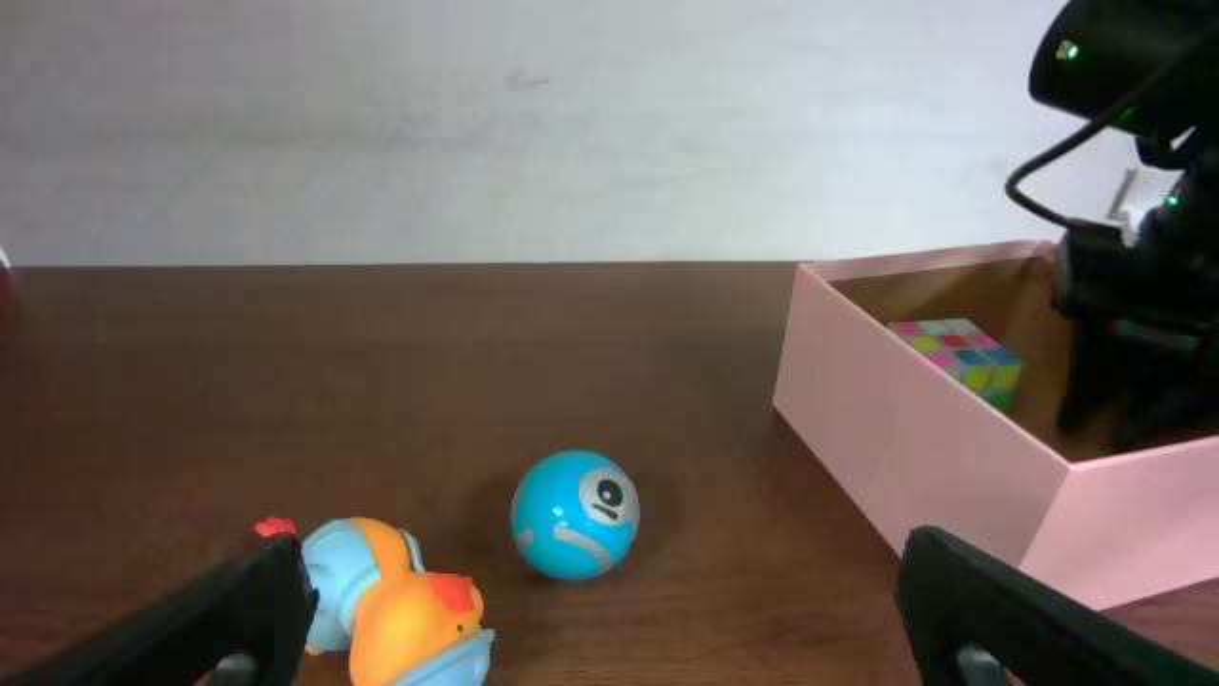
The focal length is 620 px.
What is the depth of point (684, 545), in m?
0.310
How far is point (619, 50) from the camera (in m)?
0.525
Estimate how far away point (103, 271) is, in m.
0.590
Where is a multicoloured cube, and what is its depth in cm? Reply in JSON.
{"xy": [959, 349], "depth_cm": 36.5}
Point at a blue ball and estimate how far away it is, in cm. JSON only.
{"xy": [578, 498], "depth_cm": 26.2}
